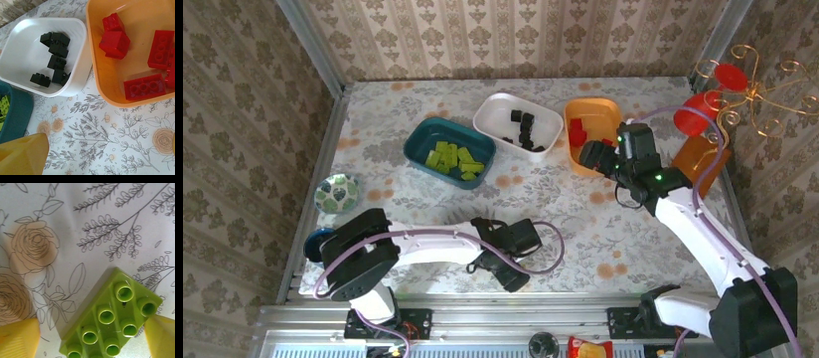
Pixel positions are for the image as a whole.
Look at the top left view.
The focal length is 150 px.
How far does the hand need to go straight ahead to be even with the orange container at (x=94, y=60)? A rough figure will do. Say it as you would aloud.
seventeen centimetres
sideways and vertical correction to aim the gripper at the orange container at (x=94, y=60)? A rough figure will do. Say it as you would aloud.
left two centimetres, up zero centimetres
